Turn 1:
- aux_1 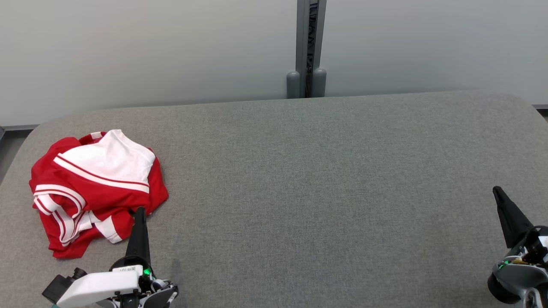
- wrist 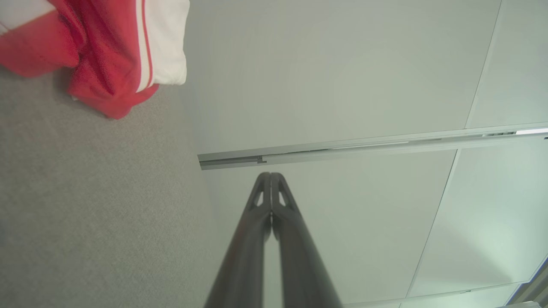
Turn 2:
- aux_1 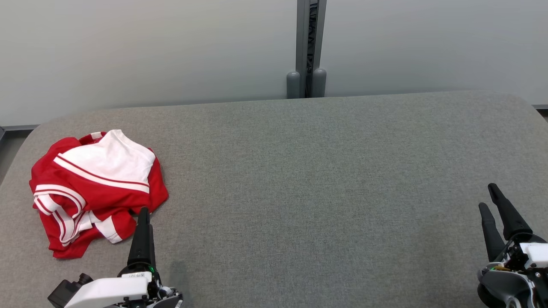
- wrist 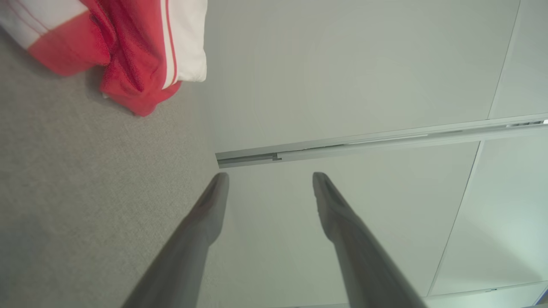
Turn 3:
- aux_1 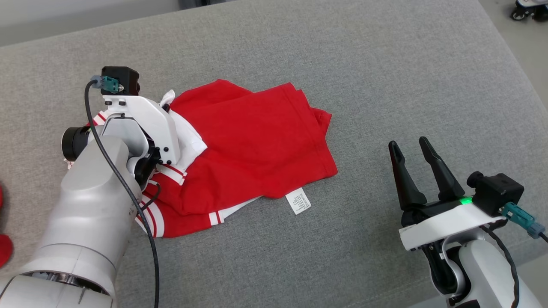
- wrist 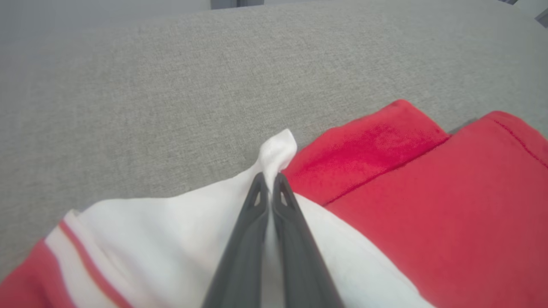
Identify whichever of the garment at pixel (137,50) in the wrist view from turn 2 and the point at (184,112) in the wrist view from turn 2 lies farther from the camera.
I'd go with the point at (184,112) in the wrist view from turn 2.
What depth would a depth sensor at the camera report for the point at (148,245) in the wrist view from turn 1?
The camera is 8.8 in from the point at (148,245) in the wrist view from turn 1.
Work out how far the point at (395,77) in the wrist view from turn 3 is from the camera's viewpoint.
I'd estimate 6.4 in.
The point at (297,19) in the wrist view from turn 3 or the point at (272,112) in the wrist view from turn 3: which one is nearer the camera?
The point at (272,112) in the wrist view from turn 3 is nearer the lens.
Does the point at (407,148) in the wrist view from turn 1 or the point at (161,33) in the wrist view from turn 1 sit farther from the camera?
The point at (407,148) in the wrist view from turn 1, I'd say.
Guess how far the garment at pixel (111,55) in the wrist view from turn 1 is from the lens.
Looks like 5.4 in.
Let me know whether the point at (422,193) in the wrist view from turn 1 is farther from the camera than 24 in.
yes
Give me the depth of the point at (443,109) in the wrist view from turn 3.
It's 6.0 in away.
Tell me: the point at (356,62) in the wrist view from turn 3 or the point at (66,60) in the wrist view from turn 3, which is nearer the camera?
the point at (66,60) in the wrist view from turn 3
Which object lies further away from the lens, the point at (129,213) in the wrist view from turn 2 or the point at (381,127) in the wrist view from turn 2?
The point at (381,127) in the wrist view from turn 2 is farther.
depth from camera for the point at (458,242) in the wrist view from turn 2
Approximately 37.5 in.
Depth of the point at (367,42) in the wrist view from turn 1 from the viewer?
The camera is 22.9 in from the point at (367,42) in the wrist view from turn 1.
